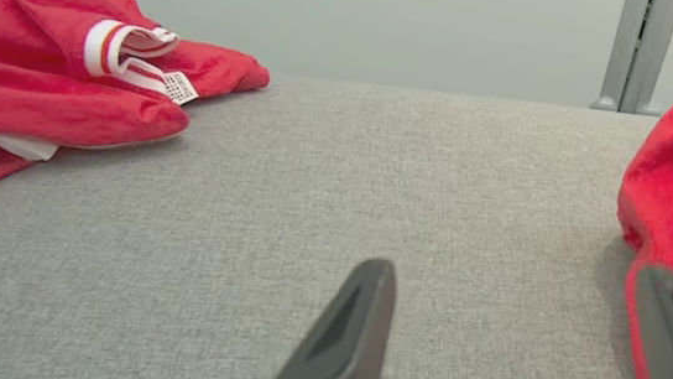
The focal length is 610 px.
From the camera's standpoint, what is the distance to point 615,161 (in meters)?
0.365

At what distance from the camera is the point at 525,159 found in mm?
363

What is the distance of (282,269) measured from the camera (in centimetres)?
27.8

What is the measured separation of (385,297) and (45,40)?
1.013ft

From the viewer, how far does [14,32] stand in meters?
0.347

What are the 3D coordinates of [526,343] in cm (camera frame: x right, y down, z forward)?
(7.6, 6.3, 23.5)

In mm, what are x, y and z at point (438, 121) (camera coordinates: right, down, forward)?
(69, -46, 413)

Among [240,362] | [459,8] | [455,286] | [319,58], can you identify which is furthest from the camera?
[319,58]

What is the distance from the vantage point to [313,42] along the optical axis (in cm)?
82.2

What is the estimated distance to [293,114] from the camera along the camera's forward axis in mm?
415

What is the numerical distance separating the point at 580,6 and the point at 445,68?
190mm

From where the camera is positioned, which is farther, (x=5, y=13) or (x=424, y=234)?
(x=5, y=13)

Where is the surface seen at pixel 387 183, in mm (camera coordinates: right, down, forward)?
(28, -3, 337)

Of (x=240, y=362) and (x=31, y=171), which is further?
(x=31, y=171)

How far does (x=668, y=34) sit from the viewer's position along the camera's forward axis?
73.2 cm

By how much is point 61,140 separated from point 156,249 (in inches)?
3.41

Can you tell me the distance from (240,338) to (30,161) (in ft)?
0.569

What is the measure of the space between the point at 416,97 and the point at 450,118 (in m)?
0.046

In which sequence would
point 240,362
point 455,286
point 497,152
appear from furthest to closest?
1. point 497,152
2. point 455,286
3. point 240,362

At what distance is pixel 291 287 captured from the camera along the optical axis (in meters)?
0.268

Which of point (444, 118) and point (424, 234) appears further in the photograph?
point (444, 118)

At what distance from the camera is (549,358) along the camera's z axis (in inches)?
9.02

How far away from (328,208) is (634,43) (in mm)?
619
